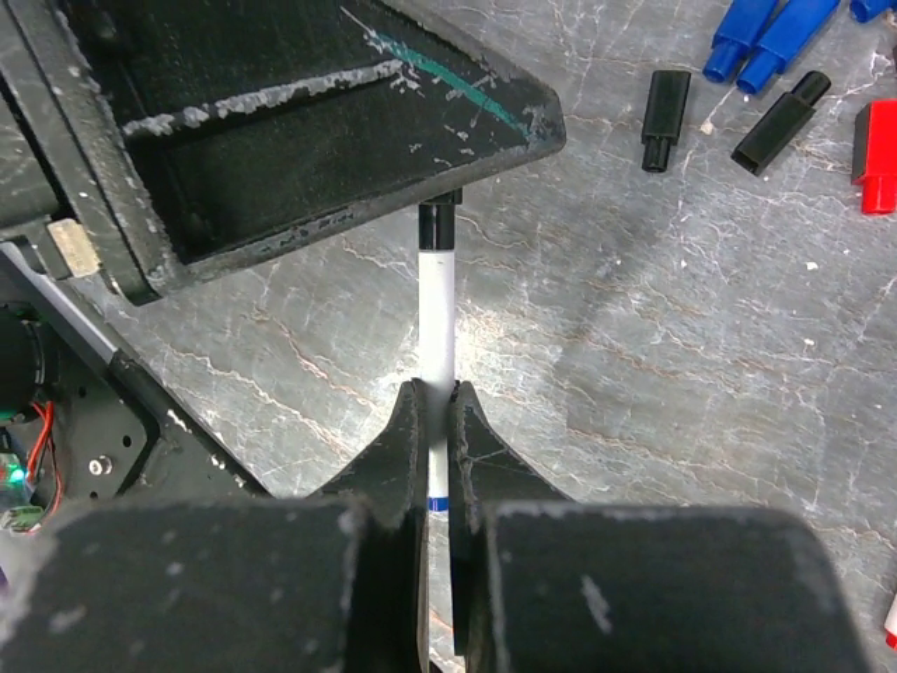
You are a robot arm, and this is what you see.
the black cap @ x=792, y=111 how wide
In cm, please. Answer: Approx. 1.1 centimeters.
